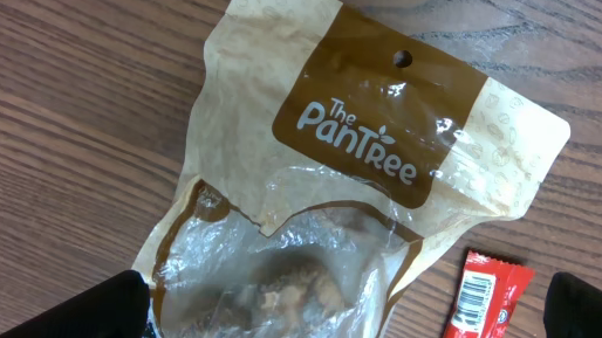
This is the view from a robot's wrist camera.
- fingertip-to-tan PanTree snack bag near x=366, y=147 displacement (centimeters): 1.1 to the right; 0.8 up; 7.0 forward
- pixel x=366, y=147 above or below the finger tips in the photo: above
